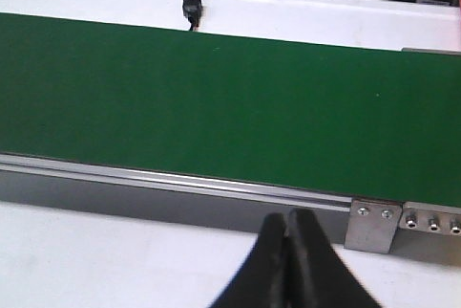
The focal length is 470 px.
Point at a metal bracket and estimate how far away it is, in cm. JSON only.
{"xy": [372, 219], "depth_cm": 32.2}
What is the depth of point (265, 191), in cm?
31.9
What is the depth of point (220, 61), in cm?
39.4
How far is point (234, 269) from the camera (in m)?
0.352
